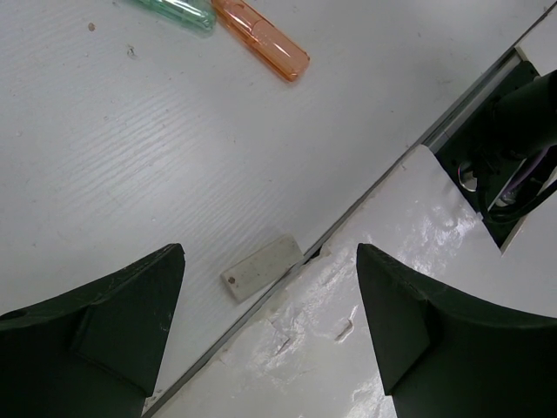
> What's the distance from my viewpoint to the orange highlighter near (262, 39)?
25.1 cm from the camera.
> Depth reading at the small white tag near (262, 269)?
Close to 22.4 cm.
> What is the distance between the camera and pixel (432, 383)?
7.6 cm or so.
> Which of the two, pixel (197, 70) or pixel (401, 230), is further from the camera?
I'd go with pixel (401, 230).
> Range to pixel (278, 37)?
That's 25.5 cm.
